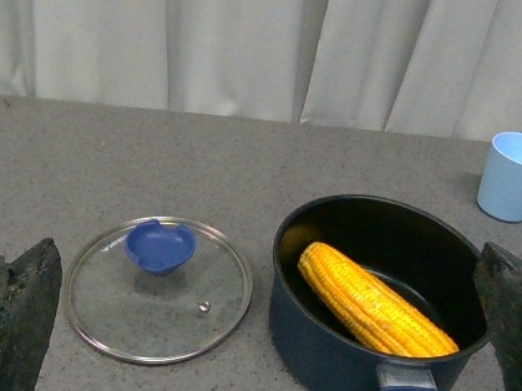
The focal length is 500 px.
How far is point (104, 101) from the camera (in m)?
0.75
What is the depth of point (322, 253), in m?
0.42
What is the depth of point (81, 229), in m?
0.52
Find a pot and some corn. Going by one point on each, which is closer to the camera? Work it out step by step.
Pot: at (403, 244), depth: about 44.7 cm
Corn: at (370, 308), depth: about 37.1 cm
Comparison: 37.1 < 44.7
Closer: corn
